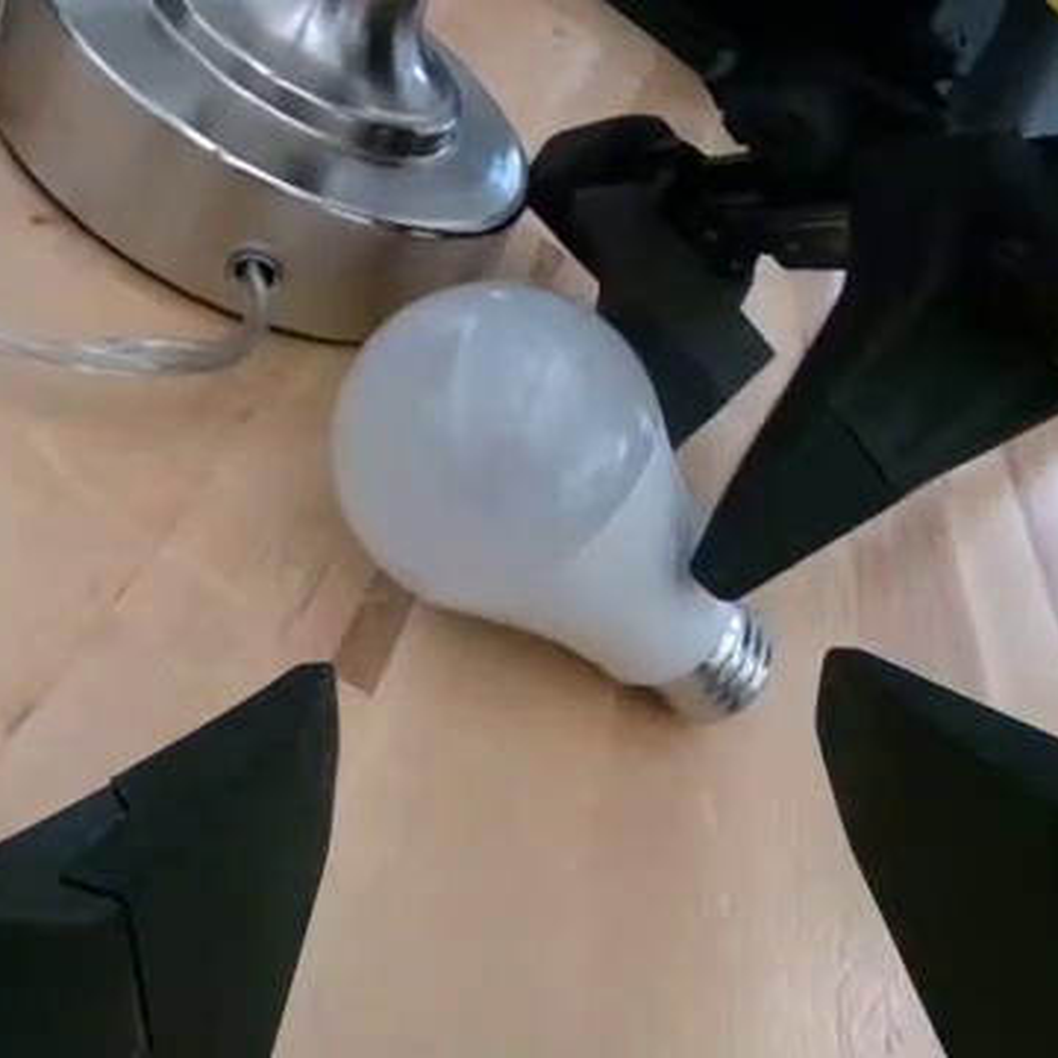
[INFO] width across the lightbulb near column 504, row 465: 5 cm
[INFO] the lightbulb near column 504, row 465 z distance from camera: 15 cm
